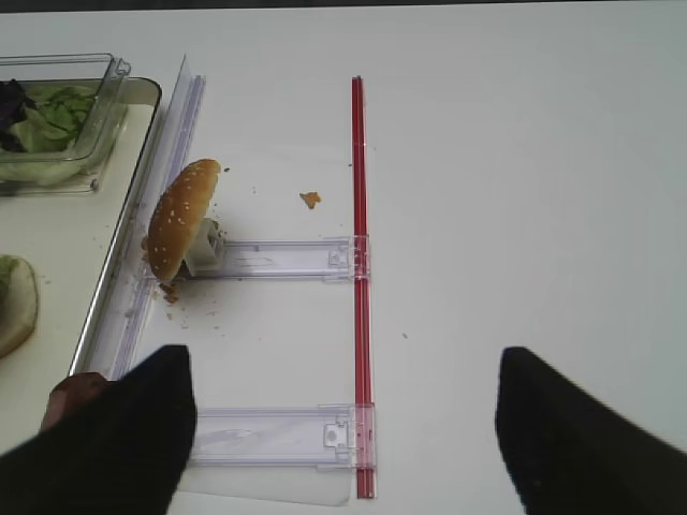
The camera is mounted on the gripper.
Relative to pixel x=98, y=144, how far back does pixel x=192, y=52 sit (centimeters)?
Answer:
11.8 cm
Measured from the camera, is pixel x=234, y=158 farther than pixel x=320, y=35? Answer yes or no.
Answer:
no
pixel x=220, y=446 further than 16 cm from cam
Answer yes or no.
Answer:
yes
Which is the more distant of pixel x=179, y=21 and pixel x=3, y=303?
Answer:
pixel x=179, y=21
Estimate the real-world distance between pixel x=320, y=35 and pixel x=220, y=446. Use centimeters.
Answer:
44.9 cm
